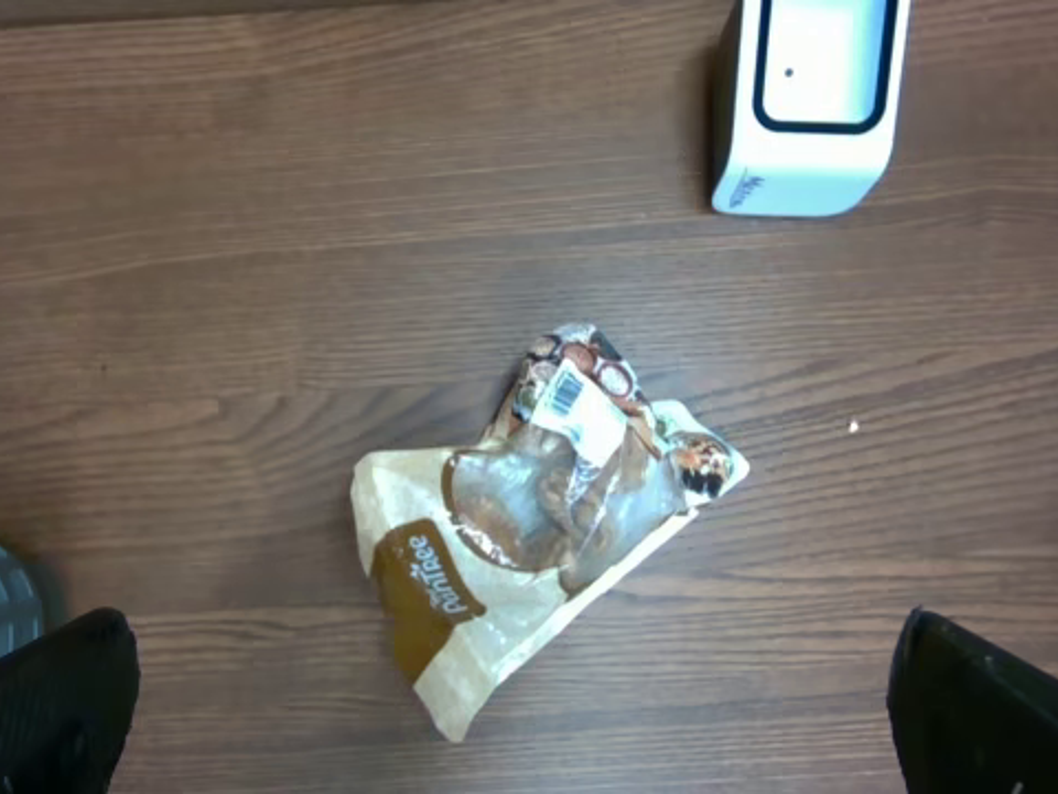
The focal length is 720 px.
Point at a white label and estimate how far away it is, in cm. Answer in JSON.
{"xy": [576, 411], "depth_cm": 37.7}
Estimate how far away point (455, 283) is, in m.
0.44
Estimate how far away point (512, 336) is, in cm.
43.4
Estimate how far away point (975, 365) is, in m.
0.43
